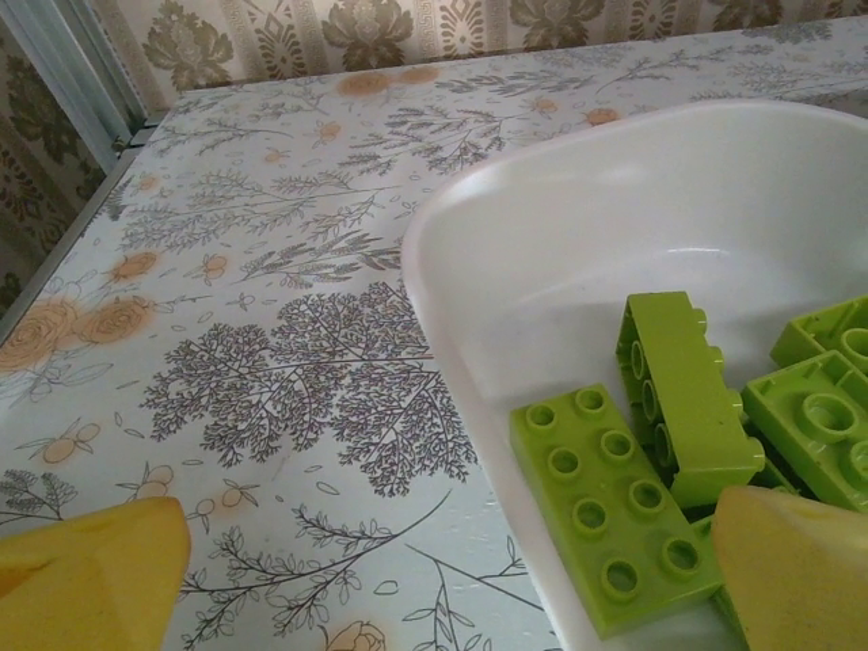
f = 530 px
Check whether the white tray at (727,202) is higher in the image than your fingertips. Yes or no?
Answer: yes
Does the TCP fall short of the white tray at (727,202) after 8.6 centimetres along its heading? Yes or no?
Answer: yes
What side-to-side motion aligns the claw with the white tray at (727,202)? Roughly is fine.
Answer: 4 inches to the right
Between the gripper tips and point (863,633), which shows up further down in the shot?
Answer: point (863,633)
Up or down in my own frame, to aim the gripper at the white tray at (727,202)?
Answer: up
